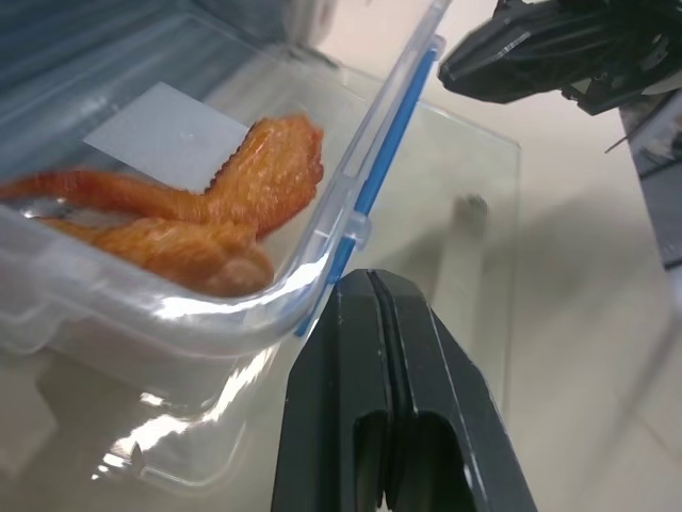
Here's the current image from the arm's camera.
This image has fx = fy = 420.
1. Measure point <126, 474> to point <226, 477>, straight line. Give it in cm. Number only.
2.8
2. What is the depth value of point <611, 342> (cm)? Number only.
19.2
3. What is the distance between the camera and point <526, 243> (cm)? Number only.
22.1
